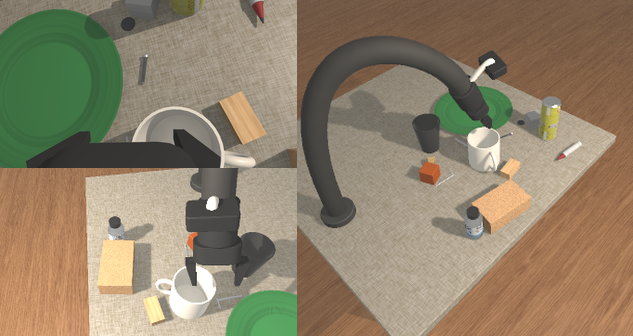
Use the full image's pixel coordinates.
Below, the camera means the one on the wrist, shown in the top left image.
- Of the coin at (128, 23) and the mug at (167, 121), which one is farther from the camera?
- Comparing the coin at (128, 23) and the mug at (167, 121), the more distant object is the coin.
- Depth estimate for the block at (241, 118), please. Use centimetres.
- Looking through the camera, the block at (241, 118) is about 26.3 cm away.
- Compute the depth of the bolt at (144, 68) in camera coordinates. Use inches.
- Along the camera's viewing axis, the bolt at (144, 68) is 12.5 in out.
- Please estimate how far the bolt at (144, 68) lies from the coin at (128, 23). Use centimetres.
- The vector from the bolt at (144, 68) to the coin at (128, 23) has a length of 8.3 cm.
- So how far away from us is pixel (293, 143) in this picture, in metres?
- The camera sees pixel (293, 143) at a depth of 0.267 m.
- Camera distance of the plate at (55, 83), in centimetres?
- The plate at (55, 83) is at a depth of 34.4 cm.
